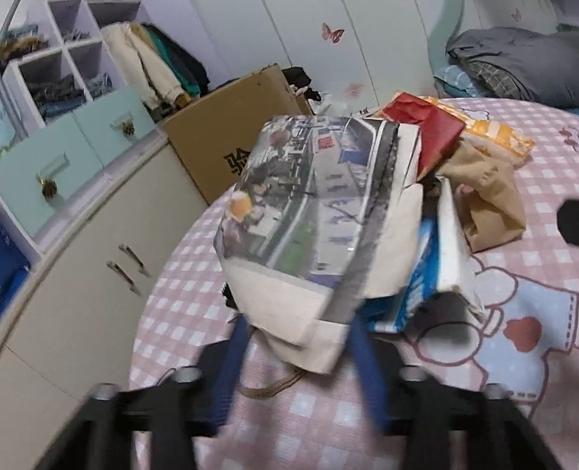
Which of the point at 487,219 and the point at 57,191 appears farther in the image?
the point at 57,191

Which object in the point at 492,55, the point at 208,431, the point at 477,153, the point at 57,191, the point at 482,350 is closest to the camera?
the point at 208,431

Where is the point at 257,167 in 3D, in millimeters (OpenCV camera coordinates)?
(-20, -42, 172)

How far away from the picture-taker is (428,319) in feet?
0.433

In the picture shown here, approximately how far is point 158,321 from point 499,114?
0.452 metres

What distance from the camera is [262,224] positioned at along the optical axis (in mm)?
156

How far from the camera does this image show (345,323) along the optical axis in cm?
11.2

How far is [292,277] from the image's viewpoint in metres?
0.132

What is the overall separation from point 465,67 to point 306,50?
849 millimetres

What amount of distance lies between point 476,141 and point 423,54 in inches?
60.94

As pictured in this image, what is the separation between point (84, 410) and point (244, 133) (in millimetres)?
987

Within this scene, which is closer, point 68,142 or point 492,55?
point 68,142

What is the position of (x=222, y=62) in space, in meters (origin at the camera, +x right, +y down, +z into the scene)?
(-0.375, -0.964, 1.345)

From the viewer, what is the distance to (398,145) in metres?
0.137

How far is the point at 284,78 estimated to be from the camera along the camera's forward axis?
41.86 inches

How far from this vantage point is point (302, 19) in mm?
1211

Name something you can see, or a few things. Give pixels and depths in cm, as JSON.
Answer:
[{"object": "folded newspaper", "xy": [310, 199], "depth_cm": 14.8}, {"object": "cream canvas tote bag", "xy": [319, 291], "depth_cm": 12.3}]

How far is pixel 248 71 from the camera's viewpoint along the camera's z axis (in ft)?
4.617
